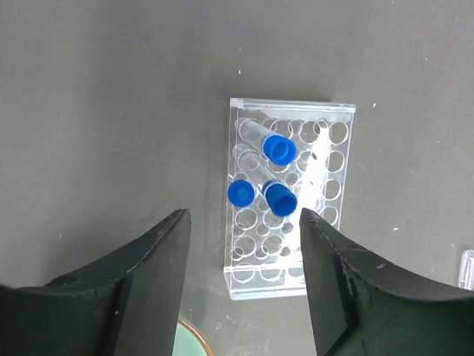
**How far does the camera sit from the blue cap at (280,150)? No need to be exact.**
Approximately 16 centimeters.

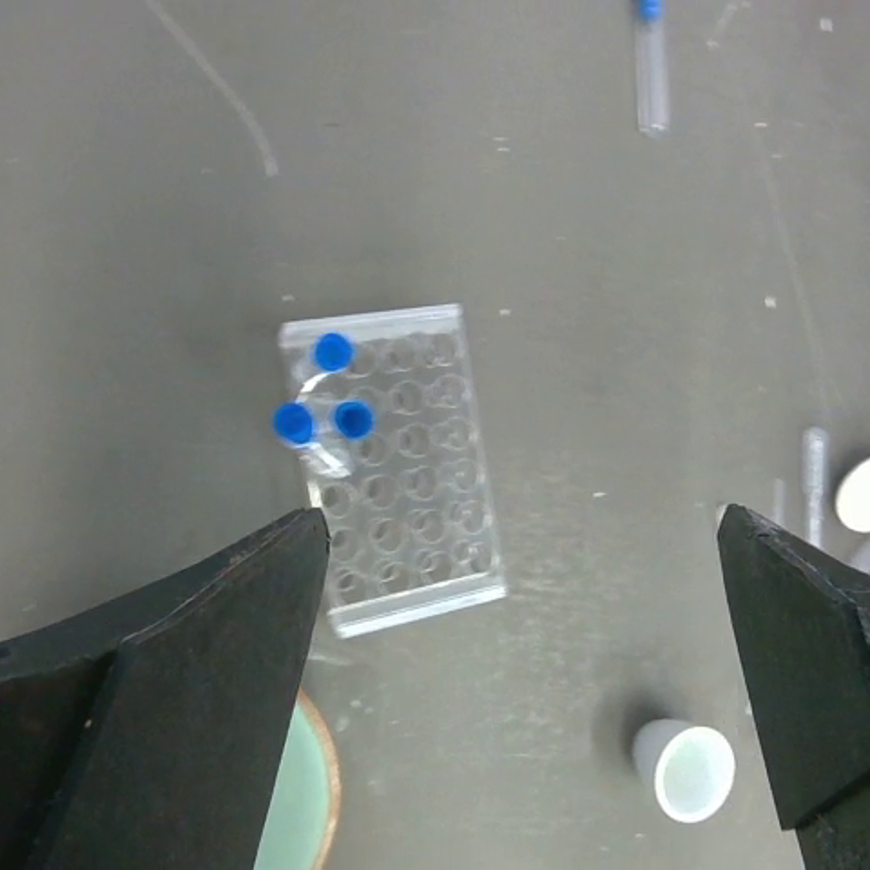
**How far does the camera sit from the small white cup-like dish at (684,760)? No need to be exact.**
Approximately 37 centimeters.

